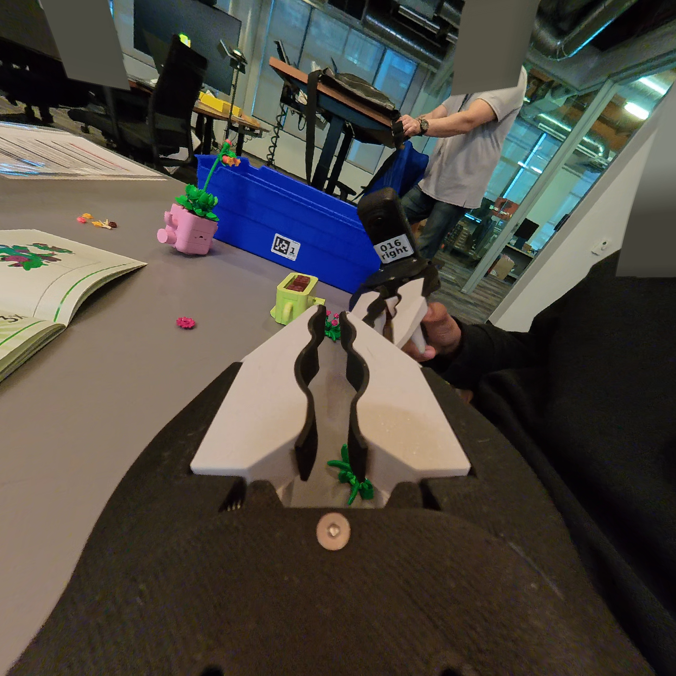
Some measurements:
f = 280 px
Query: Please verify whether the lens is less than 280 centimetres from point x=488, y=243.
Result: No.
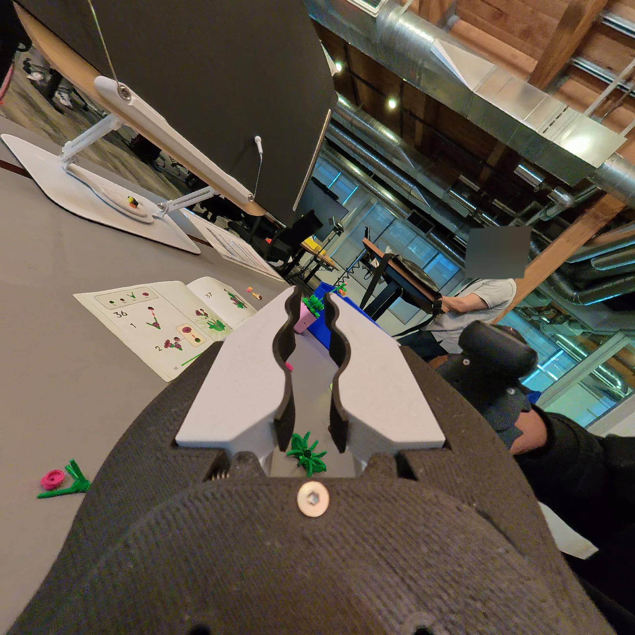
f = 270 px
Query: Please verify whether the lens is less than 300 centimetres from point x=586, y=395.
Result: No.
